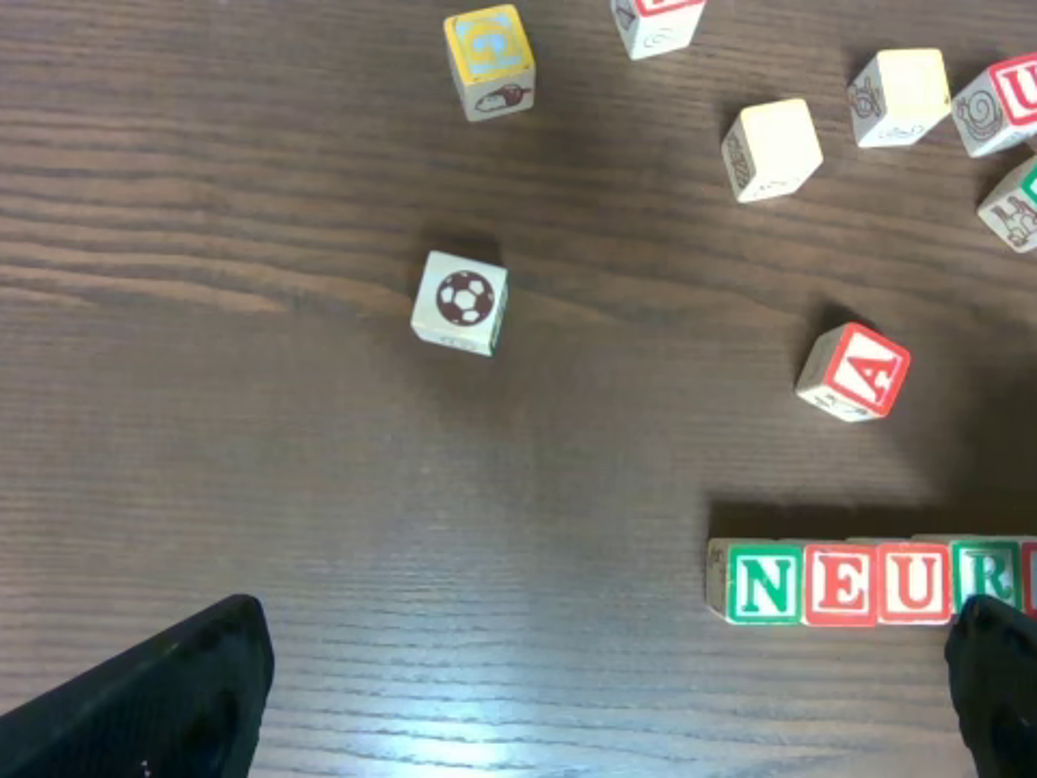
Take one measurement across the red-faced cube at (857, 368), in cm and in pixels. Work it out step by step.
Physical size ≈ 3.7 cm
Edge pixels: (834, 415), (874, 334)
Size in the image = sqrt((874 - 834)^2 + (415 - 334)^2) = 90 px
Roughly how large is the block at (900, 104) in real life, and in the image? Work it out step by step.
Physical size ≈ 4.1 cm
Edge pixels: (891, 51), (907, 143)
Size in the image = sqrt((907 - 891)^2 + (143 - 51)^2) = 93 px
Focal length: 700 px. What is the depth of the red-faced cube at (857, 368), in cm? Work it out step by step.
Depth = focal length * physical size / size in the image = 700 * 3.7 / 90 = 28.8 cm
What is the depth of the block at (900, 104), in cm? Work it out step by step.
Depth = focal length * physical size / size in the image = 700 * 4.1 / 93 = 30.9 cm
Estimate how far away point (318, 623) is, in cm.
27.1
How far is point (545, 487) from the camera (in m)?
0.288
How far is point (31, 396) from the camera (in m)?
0.270
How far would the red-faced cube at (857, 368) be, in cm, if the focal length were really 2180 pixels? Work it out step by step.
Depth = focal length * physical size / size in the image = 2180 * 3.7 / 90 = 89.6 cm
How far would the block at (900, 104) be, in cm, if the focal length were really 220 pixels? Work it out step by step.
Depth = focal length * physical size / size in the image = 220 * 4.1 / 93 = 9.7 cm
